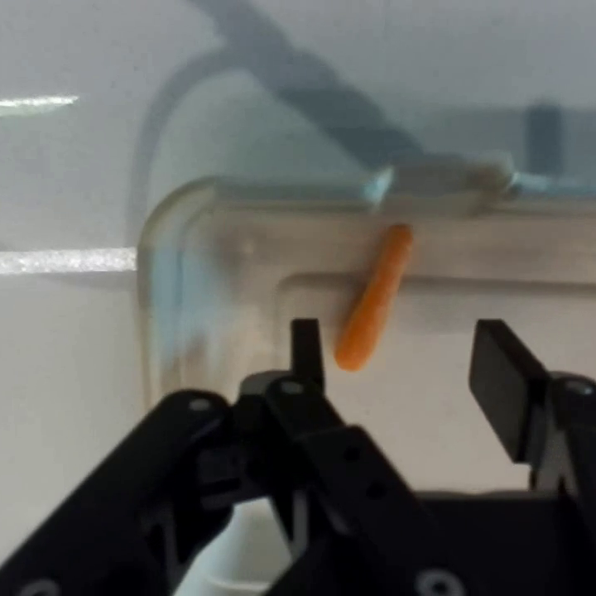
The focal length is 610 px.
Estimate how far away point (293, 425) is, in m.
0.111
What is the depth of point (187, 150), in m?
0.168
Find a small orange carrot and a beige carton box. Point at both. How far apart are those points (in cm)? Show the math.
Small orange carrot: at (374, 297), depth ≈ 17.6 cm
Beige carton box: at (586, 357), depth ≈ 18.9 cm
Offset across the image ≈ 7.0 cm
Depth offset = 18.9 − 17.6 = 1.3 cm
Straight-line distance = √(offset across the image² + depth offset²) = √(7.0² + 1.3²) = 7.1 cm
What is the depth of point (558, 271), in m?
0.177
